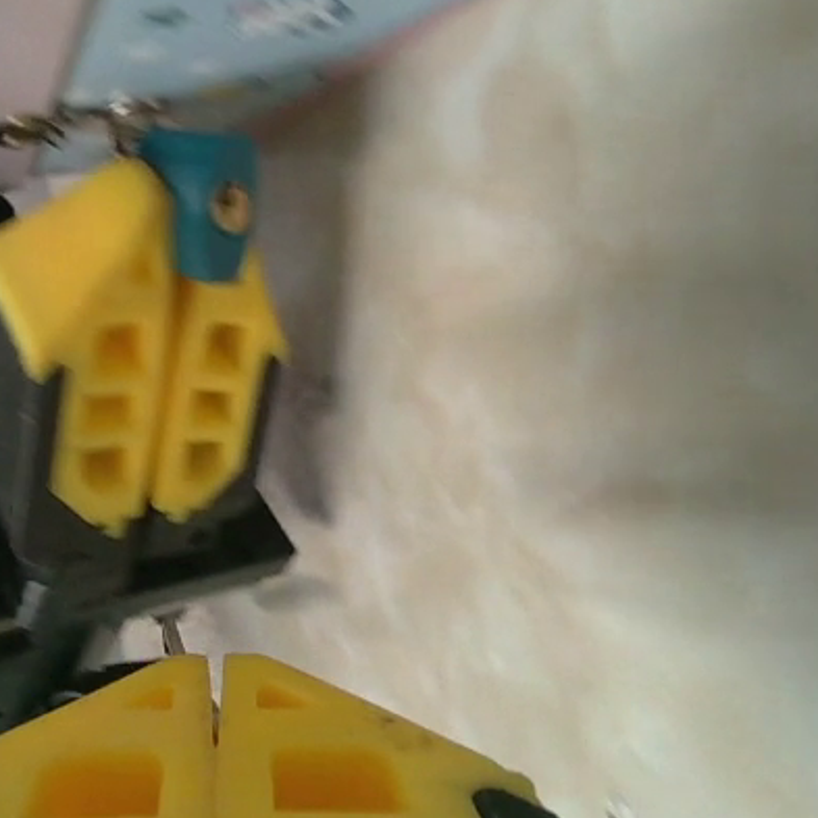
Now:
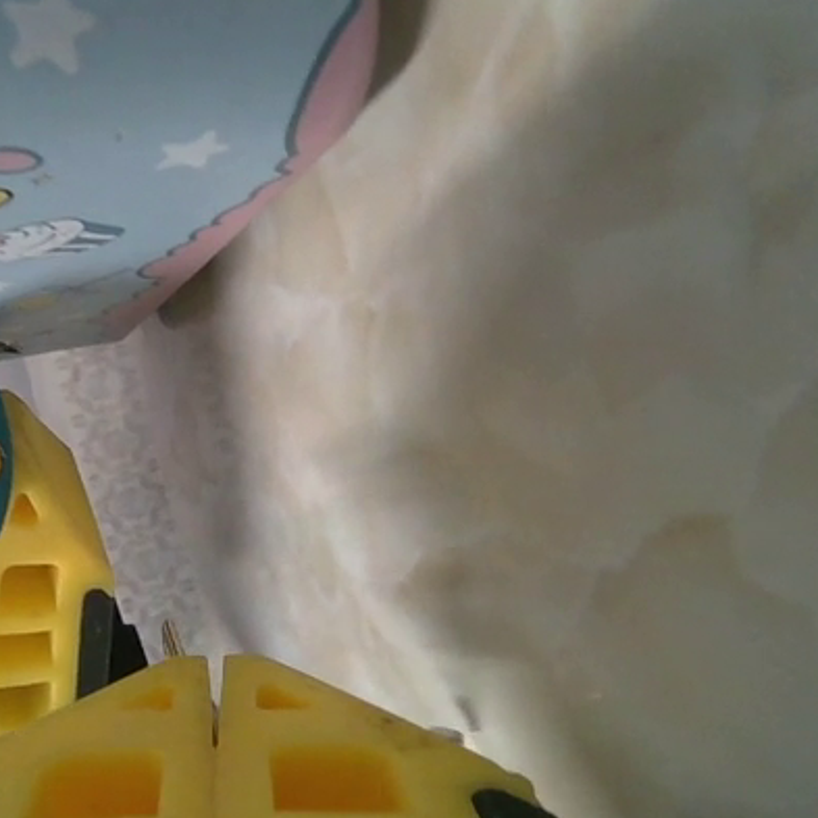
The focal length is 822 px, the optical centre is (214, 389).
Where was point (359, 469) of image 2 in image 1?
[540, 392]
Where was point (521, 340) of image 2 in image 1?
[810, 291]
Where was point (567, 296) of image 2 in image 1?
out of view
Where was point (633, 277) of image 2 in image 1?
out of view
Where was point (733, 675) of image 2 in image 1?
out of view
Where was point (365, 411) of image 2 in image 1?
[566, 338]
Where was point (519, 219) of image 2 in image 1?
out of view
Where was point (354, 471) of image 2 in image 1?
[534, 393]
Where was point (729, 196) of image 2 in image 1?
out of view
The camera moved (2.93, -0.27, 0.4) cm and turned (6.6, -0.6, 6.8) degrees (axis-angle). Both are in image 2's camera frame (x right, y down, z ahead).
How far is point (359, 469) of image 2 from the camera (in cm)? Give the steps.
In image 1: (540, 392)
Lens distortion: small
Corrected for the turn = (540, 392) rotated by (-6.6, 0.6, -6.8) degrees = (555, 447)
Disparity in x = 555 - 359 = 196 px
Pixels from centre = 555 - 214 = 341 px
Depth = (focal length * move right - pixels from centre * move ahead) / disparity = (822 * 2.93 - 341 * 0.4) / 196 = (2408.46 - 136.4) / 196 = 2272.06 / 196 = 11.6 cm
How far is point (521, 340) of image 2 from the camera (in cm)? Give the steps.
In image 1: (810, 291)
Lens distortion: too large to triangulate
Depth by eye: about 7.4 cm
